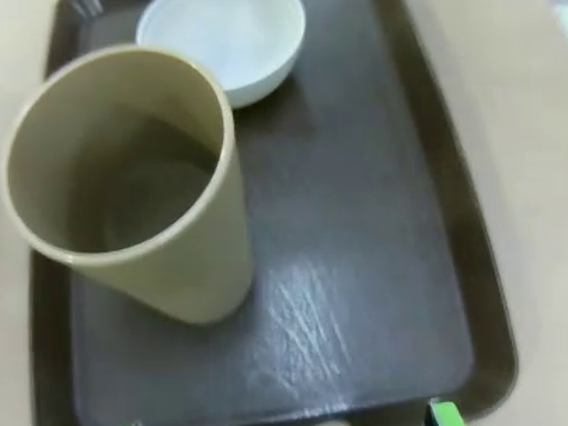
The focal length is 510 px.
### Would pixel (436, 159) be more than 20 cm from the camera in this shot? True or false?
True

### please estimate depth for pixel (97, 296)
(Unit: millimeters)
313 mm

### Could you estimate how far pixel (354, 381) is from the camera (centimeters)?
28.6 cm

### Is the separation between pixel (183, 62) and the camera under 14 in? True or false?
True

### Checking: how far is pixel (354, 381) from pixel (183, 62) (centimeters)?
20.3 cm

